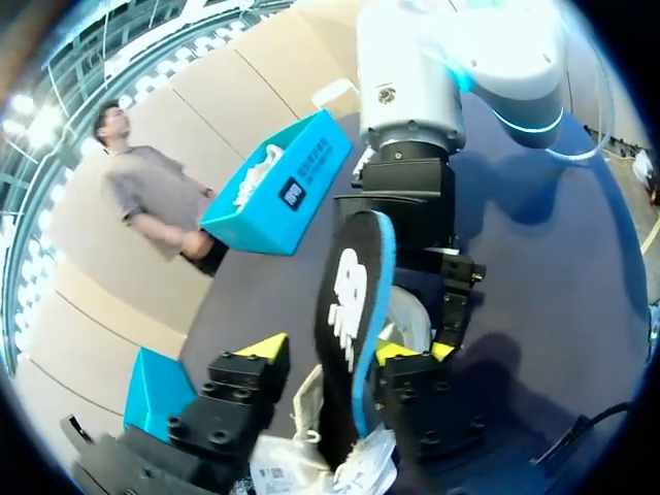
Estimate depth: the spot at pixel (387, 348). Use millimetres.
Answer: Roughly 97 millimetres from the viewpoint.
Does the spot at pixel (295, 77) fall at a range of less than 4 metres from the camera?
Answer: yep
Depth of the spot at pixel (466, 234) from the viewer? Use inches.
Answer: 9.7 inches or so.
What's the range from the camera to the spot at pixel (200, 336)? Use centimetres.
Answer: 48.8 centimetres.
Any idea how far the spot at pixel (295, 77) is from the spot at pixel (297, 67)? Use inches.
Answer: 5.1 inches
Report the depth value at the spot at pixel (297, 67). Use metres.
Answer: Depth: 1.657 metres.
